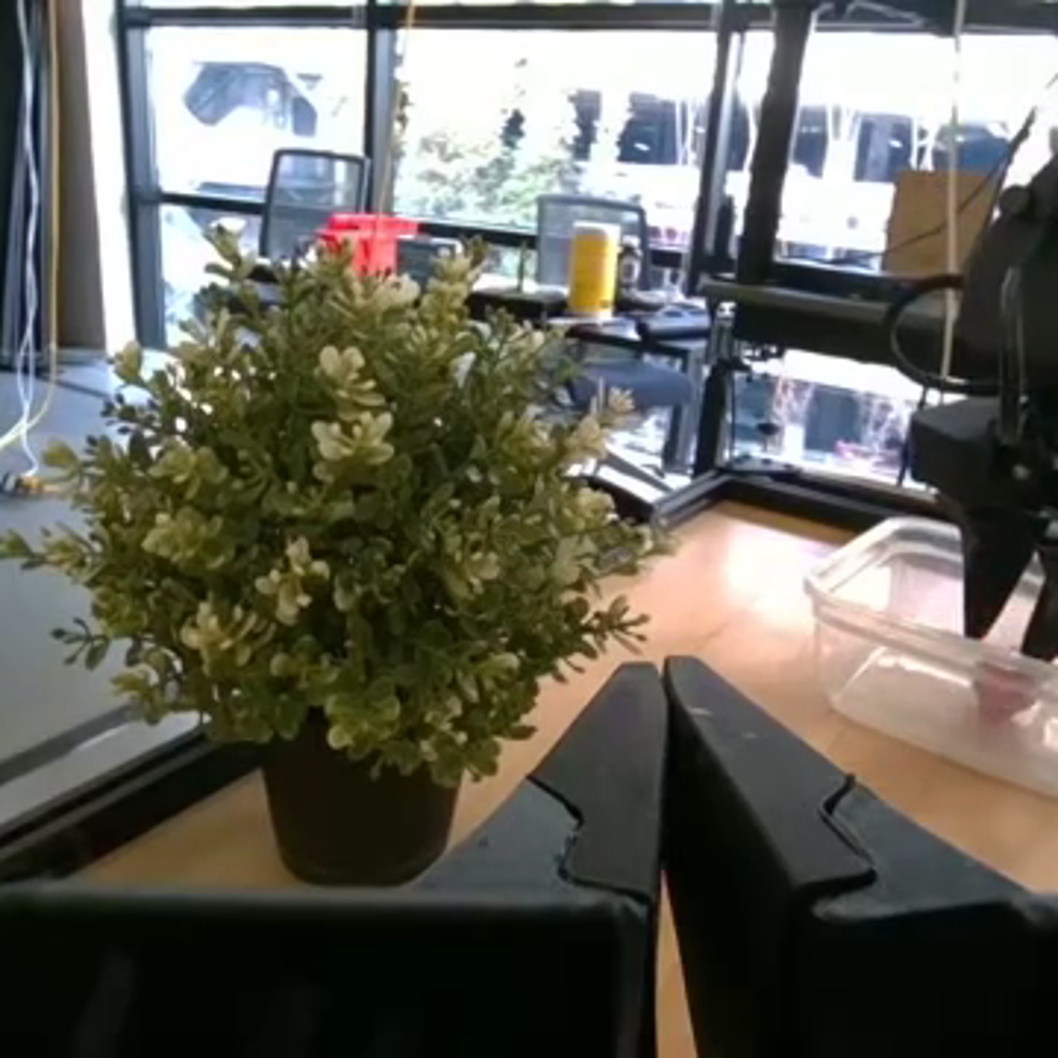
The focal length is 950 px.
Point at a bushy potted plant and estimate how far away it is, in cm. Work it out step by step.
Pixel: (345, 530)
Opposite edges: (160, 718), (530, 328)
Apparent size = sqrt((530 - 160)^2 + (718 - 328)^2) = 538 px
Physical size ≈ 15.4 cm
Depth = focal length * physical size / apparent size = 950 * 15.4 / 538 = 27.2 cm
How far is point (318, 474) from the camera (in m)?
0.240
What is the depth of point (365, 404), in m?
0.239
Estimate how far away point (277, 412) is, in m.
0.252
